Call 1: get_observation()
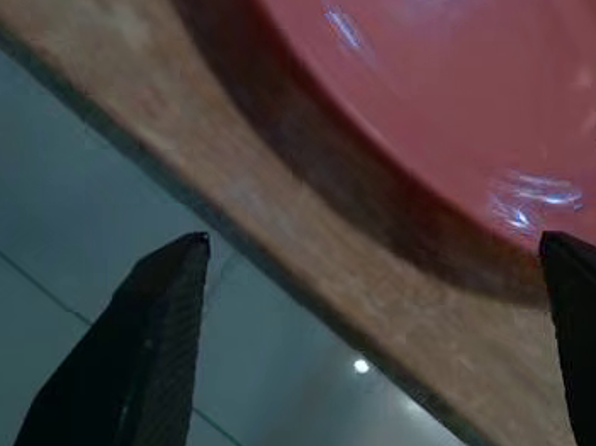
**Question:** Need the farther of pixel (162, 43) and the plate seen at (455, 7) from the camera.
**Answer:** the plate seen at (455, 7)

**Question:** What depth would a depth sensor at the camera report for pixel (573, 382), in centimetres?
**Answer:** 9.6 cm

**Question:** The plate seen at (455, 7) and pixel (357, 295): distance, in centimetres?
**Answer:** 11.1 cm

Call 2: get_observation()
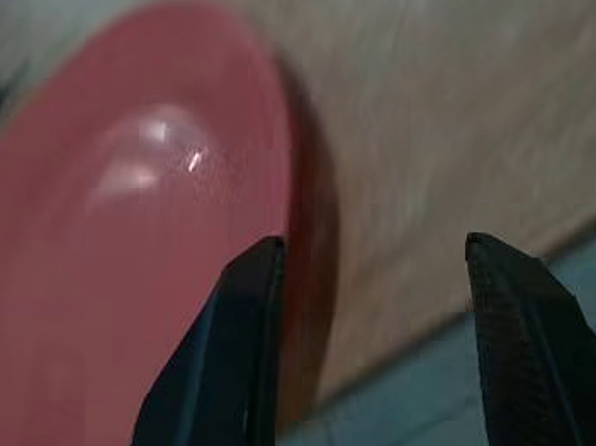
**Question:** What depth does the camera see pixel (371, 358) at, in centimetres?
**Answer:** 14.6 cm

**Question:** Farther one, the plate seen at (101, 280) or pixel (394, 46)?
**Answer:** the plate seen at (101, 280)

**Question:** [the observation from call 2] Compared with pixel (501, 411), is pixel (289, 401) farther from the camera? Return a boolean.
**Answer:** true

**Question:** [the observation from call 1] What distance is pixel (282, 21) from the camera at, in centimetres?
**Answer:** 14.9 cm

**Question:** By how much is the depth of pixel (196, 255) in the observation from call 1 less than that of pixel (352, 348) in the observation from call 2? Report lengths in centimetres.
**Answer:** 4.9 cm

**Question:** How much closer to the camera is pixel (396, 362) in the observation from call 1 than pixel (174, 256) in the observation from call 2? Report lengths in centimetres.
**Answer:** 6.6 cm

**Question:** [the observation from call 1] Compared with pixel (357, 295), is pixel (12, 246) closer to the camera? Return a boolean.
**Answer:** false

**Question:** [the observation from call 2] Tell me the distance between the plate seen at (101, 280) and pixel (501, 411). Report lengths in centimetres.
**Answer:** 17.7 cm

